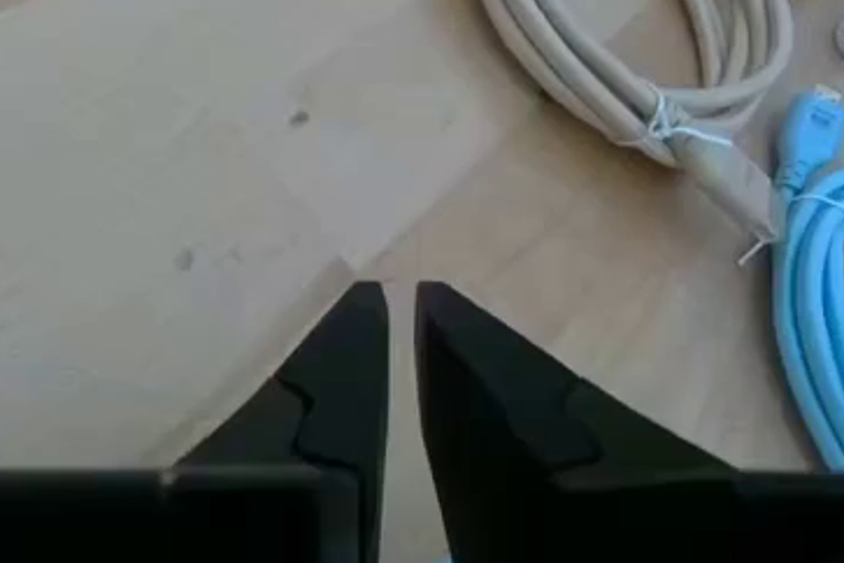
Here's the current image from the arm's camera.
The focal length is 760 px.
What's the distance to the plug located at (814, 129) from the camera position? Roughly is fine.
26 centimetres
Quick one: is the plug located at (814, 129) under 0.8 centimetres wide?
no
